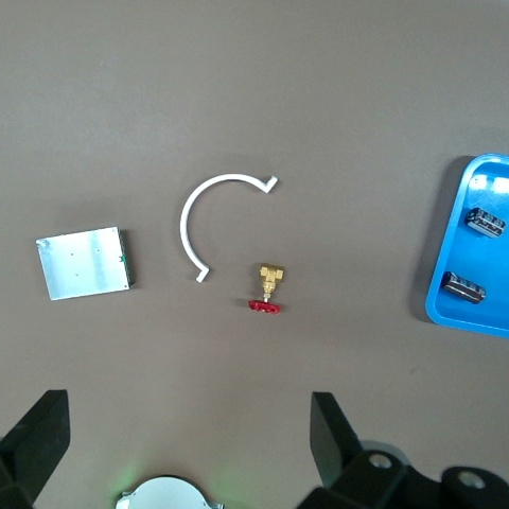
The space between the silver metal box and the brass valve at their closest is 200 millimeters.
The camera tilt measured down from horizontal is 80 degrees.
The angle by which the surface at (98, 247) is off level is 1 degree.
